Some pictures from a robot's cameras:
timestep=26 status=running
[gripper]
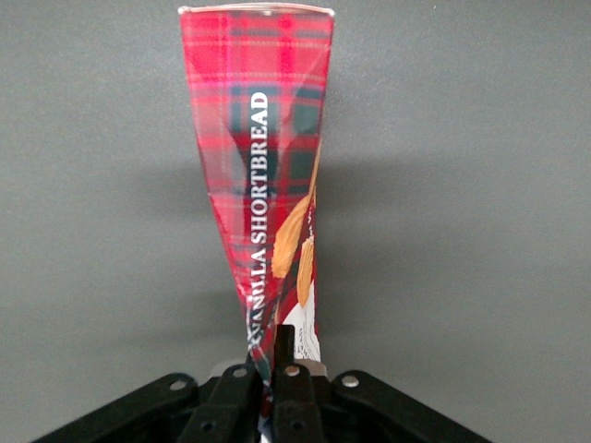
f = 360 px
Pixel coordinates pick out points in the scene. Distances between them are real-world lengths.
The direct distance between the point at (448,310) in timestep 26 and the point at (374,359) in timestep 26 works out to 2 inches.
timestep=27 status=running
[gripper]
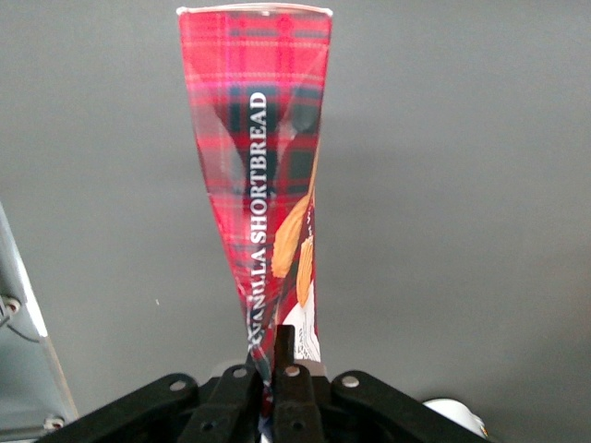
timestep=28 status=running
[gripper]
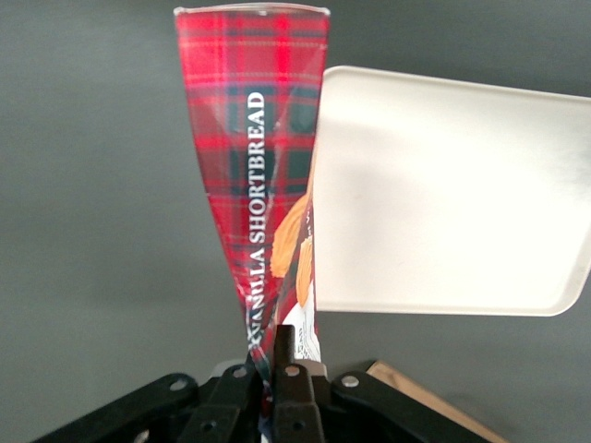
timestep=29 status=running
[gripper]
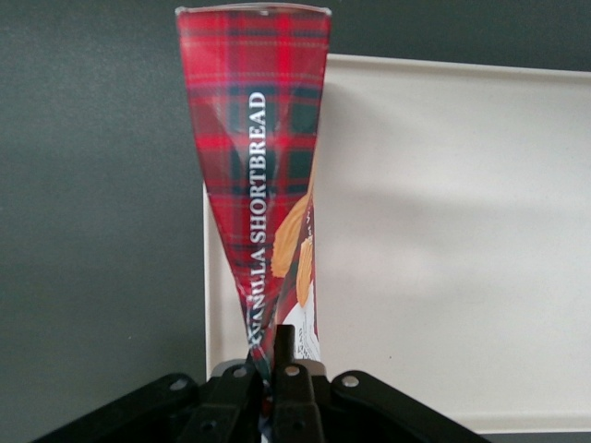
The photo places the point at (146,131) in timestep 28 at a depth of 14 inches.
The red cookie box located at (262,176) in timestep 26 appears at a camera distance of 4 inches.
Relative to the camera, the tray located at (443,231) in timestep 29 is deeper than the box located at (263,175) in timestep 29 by 6 inches.
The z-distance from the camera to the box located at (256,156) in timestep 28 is 4 inches.
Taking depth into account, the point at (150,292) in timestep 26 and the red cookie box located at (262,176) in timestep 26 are 6 inches apart.
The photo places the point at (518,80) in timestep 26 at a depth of 8 inches.
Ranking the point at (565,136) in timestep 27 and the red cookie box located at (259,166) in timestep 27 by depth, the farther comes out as the point at (565,136) in timestep 27.
